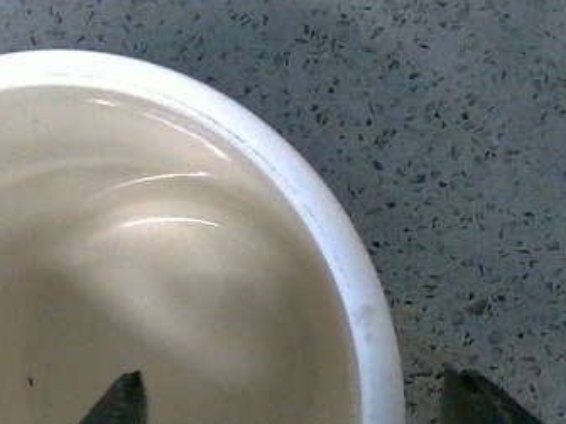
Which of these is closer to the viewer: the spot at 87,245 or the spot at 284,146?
the spot at 284,146

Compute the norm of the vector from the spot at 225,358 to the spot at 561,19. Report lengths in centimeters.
12.5 cm

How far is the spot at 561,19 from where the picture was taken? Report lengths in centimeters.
18.6 cm

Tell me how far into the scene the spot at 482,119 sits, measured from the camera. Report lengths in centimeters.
18.2 cm

